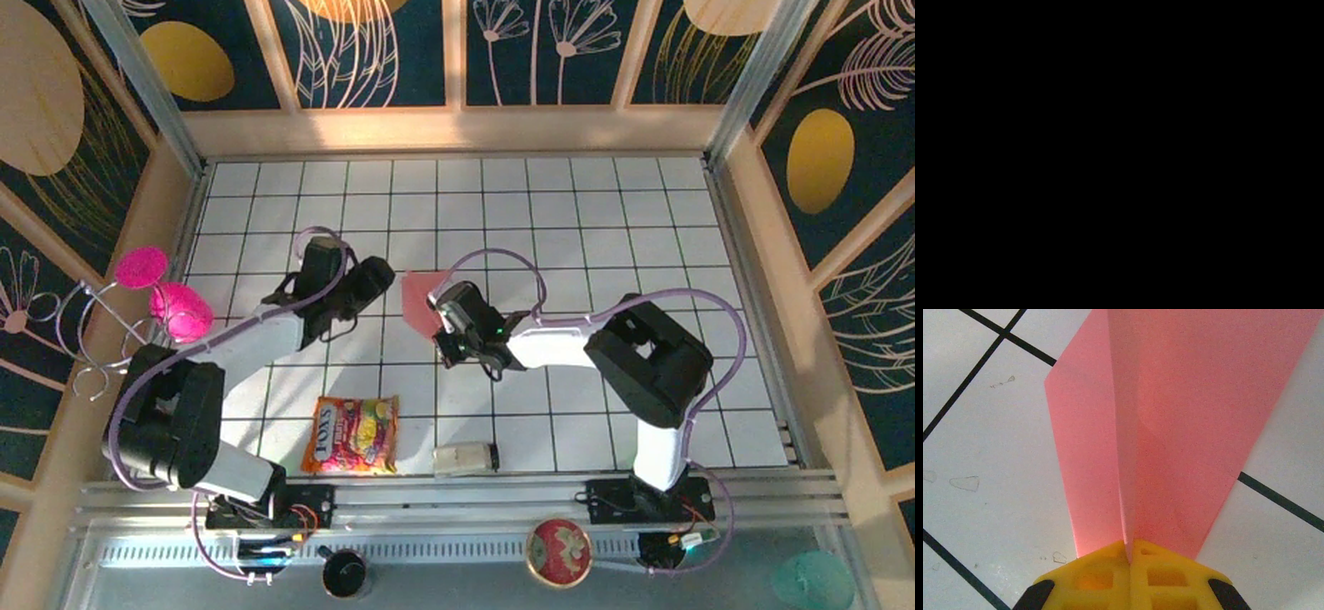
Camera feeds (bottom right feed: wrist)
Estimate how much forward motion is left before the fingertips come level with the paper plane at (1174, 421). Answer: The paper plane at (1174, 421): 3.4cm.
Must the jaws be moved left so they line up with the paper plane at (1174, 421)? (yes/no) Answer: no
